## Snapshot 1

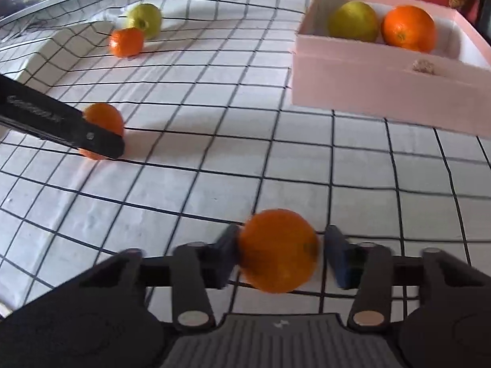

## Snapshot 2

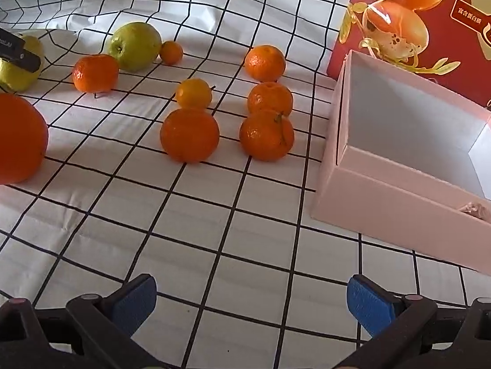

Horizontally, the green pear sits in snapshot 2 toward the left.
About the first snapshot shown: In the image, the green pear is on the left.
